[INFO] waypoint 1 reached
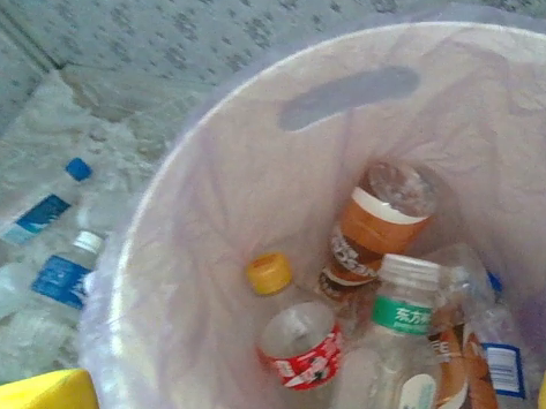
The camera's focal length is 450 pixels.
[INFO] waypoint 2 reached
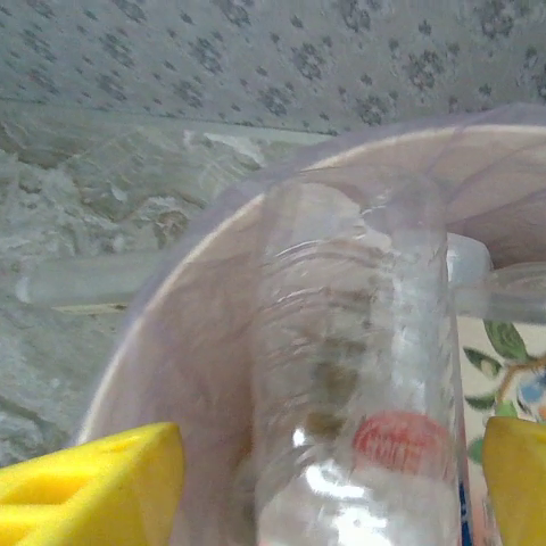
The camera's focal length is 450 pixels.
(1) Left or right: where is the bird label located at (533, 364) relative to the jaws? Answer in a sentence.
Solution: To center on the bird label located at (533, 364), the arm must translate right.
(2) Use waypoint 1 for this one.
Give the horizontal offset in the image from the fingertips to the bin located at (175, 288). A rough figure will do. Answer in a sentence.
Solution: The side-to-side move that centers the gripper on the bin located at (175, 288) is 7 cm left.
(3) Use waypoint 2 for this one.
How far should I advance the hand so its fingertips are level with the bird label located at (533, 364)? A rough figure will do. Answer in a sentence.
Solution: For the fingertips to be even with the bird label located at (533, 364), the arm must advance 3 cm.
